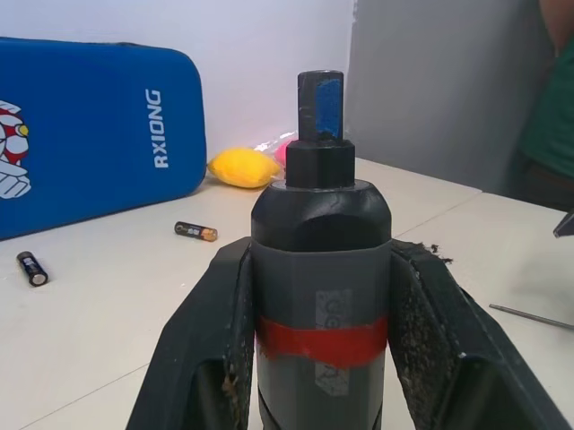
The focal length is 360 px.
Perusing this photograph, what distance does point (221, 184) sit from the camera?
54.1 centimetres

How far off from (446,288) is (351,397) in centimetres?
3.5

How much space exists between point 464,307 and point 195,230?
1.103 feet

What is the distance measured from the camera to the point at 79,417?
0.18 m

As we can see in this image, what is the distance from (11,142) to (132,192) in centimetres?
12.9

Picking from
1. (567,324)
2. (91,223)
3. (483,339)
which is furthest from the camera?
(91,223)

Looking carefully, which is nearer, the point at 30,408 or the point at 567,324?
the point at 30,408

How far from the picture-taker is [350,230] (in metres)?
0.07

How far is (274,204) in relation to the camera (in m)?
0.08

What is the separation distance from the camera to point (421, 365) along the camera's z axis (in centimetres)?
6.7

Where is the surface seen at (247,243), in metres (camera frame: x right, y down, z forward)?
(-0.010, 0.007, 0.091)

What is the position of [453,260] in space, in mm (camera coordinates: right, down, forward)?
(166, 44, 352)

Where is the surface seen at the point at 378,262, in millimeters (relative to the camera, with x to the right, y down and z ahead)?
(20, 10, 77)

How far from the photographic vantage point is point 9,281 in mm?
292

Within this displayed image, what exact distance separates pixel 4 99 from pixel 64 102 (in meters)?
0.05

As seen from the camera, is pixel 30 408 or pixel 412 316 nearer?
pixel 412 316

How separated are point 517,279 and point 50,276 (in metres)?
0.42

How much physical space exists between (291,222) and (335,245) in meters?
0.01

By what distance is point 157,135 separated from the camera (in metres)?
0.43

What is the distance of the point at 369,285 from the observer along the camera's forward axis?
0.08 meters

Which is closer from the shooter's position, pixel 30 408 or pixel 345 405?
pixel 345 405

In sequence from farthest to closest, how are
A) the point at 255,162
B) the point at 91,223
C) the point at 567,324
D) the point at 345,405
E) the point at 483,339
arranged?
the point at 255,162
the point at 91,223
the point at 567,324
the point at 345,405
the point at 483,339

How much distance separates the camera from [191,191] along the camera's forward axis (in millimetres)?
489
